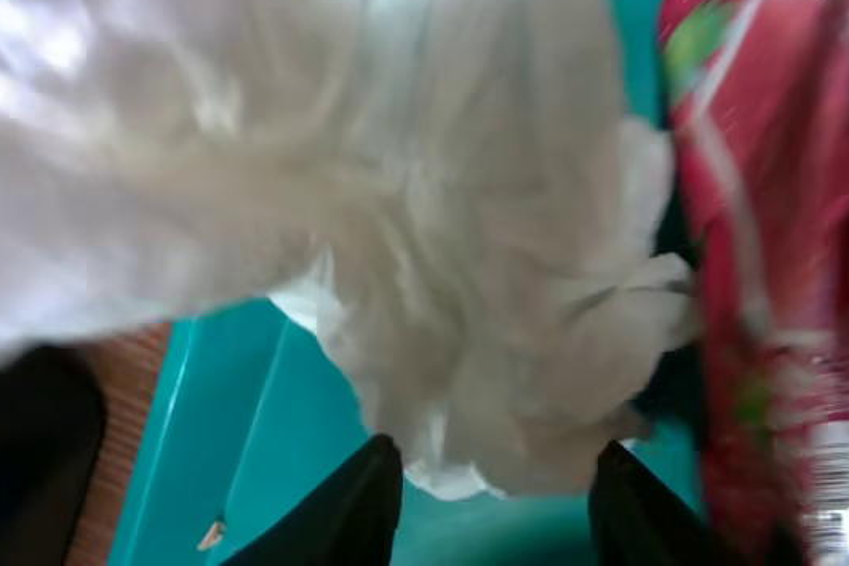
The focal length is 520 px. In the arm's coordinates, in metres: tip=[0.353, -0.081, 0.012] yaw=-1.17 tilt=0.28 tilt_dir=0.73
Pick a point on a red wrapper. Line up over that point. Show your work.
Red wrapper: pixel (784, 264)
Spot straight below the gripper: (492, 463)
Offset right in the image ≈ 0.042 m
Offset up in the image ≈ 0.040 m
Image right, in the arm's axes = (cos(yaw), sin(yaw)) = (cos(-1.17), sin(-1.17)) = (0.390, -0.921)
Image up, in the arm's axes = (-sin(yaw), cos(yaw)) = (0.921, 0.390)
Move = offset right × image right + offset up × image up = 0.042 × (0.390, -0.921) + 0.040 × (0.921, 0.390) = (0.053, -0.023) m
New position = tip + move = (0.353, -0.081) + (0.053, -0.023) = (0.406, -0.104) m
Distance to move = √(0.053² + (-0.023)²) = 0.058 m
Lined up to begin with (within 0.02 m)? 0.058 ≥ 0.02, so no
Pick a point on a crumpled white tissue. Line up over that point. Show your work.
Crumpled white tissue: pixel (384, 215)
Spot straight below the gripper: (492, 463)
Offset right in the image ≈ -0.021 m
Offset up in the image ≈ 0.045 m
Image right, in the arm's axes = (cos(yaw), sin(yaw)) = (cos(-1.17), sin(-1.17)) = (0.390, -0.921)
Image up, in the arm's axes = (-sin(yaw), cos(yaw)) = (0.921, 0.390)
Move = offset right × image right + offset up × image up = -0.021 × (0.390, -0.921) + 0.045 × (0.921, 0.390) = (0.033, 0.037) m
New position = tip + move = (0.353, -0.081) + (0.033, 0.037) = (0.386, -0.044) m
Distance to move = √(0.033² + 0.037²) = 0.050 m
Lined up to begin with (within 0.02 m)? 0.050 ≥ 0.02, so no
